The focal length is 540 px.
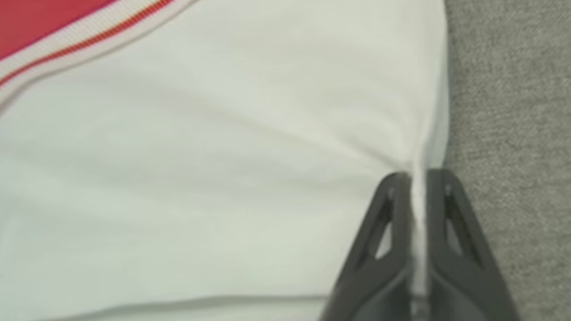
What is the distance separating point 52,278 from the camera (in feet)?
0.42

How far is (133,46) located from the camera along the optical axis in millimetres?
148

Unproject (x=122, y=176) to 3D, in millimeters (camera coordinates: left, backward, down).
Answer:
(36, -131, 3)

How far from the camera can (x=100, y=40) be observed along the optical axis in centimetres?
15.3

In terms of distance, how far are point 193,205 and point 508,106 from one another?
71mm

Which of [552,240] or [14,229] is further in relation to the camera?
[14,229]

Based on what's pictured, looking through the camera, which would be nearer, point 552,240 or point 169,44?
point 552,240

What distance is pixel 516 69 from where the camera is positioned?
0.11 metres

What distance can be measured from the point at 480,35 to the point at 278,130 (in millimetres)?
51

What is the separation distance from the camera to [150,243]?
0.403 feet

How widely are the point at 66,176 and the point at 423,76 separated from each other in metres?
0.08

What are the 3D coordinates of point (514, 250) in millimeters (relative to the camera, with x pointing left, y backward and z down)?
(-43, -97, 17)

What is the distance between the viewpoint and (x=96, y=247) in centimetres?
12.7

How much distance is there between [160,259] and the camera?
12.1cm

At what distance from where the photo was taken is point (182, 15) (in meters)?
0.15

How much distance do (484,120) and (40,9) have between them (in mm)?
130

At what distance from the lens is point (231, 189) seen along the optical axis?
121 mm

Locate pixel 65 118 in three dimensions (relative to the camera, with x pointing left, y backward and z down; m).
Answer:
(0.052, -0.143, -0.010)

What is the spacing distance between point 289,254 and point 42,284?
0.181ft
